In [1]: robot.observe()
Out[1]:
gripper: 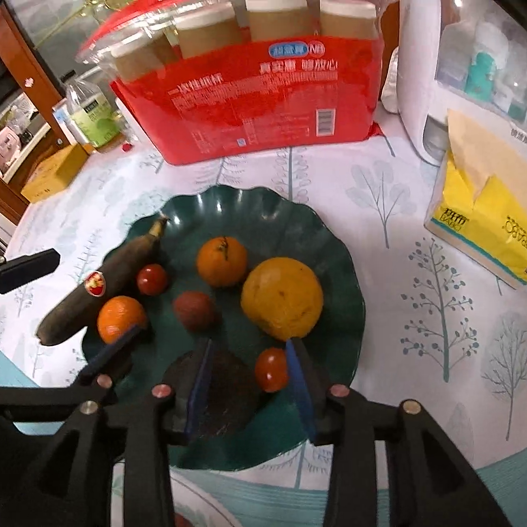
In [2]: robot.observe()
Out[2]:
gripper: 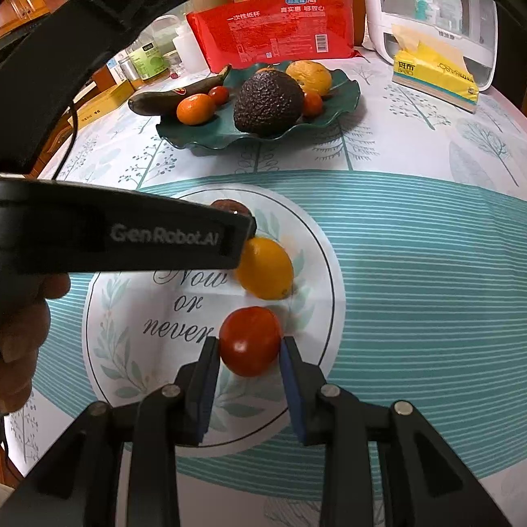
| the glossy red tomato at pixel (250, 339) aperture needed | 30 mm |
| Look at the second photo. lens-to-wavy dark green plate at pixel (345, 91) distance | 202 mm |
